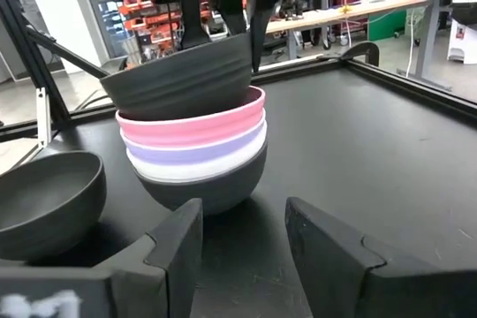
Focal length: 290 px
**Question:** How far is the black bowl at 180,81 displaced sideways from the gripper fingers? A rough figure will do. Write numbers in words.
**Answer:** left by four centimetres

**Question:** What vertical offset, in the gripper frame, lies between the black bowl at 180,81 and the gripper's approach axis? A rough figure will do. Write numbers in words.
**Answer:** up by four centimetres

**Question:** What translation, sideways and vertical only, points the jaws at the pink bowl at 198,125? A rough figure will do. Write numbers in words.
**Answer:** left by three centimetres / up by zero centimetres

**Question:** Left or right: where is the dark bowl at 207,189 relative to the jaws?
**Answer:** left

